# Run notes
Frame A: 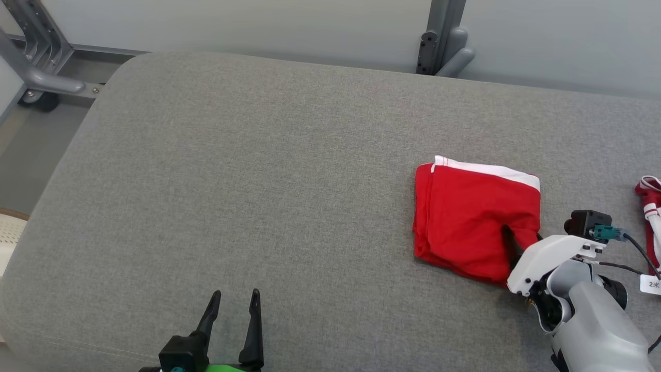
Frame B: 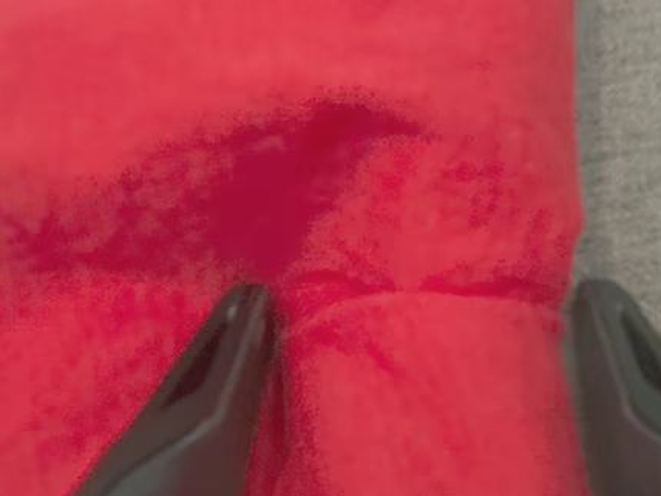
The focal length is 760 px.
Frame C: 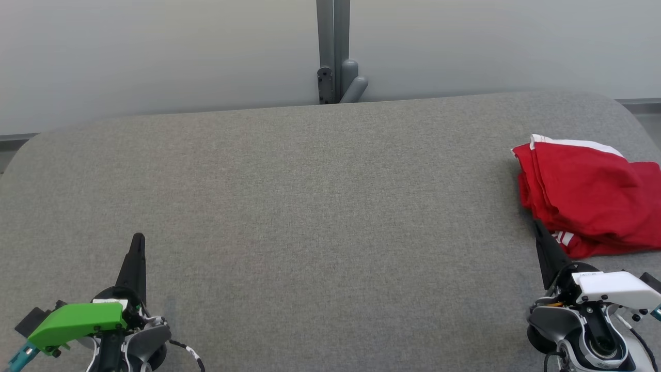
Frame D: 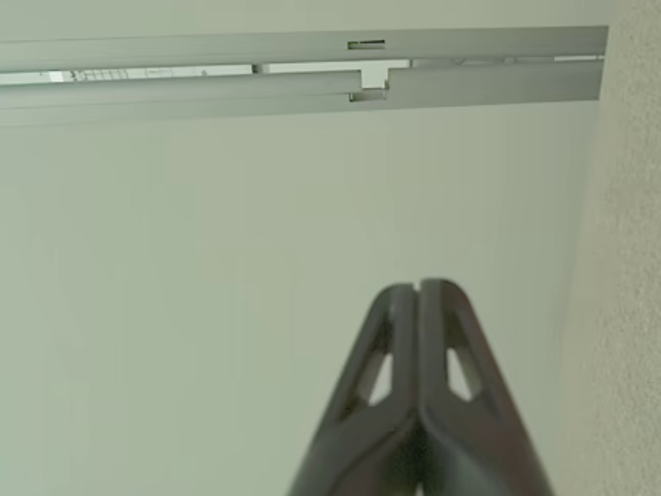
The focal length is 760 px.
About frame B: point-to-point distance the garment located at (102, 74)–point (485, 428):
63 mm.
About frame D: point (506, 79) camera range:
710 mm.
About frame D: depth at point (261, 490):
1016 mm.
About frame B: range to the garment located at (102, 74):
97 mm.
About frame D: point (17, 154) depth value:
733 mm.
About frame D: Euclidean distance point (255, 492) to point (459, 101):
590 mm.
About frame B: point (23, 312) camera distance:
103 mm.
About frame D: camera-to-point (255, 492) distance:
1014 mm.
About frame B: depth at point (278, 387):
98 mm.
